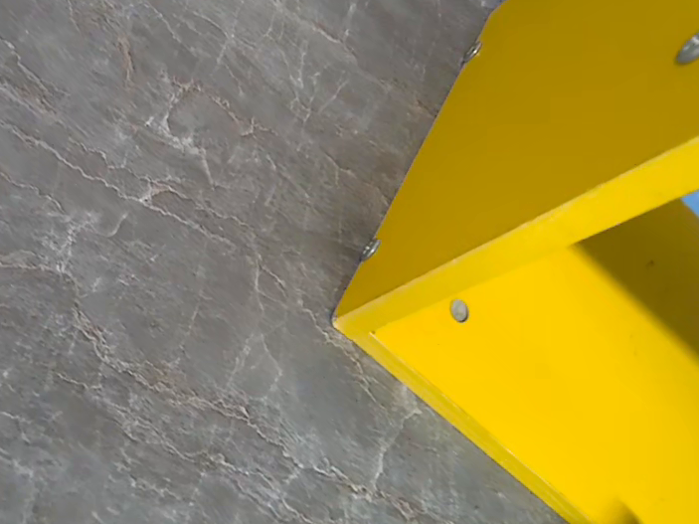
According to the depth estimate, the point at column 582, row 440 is 32.9 cm from the camera.
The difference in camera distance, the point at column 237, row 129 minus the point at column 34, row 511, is 9.3 cm.
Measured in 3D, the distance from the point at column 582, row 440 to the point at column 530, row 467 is 3.2 cm.
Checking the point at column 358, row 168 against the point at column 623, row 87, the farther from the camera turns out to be the point at column 358, row 168.
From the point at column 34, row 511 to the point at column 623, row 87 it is 21.3 cm.
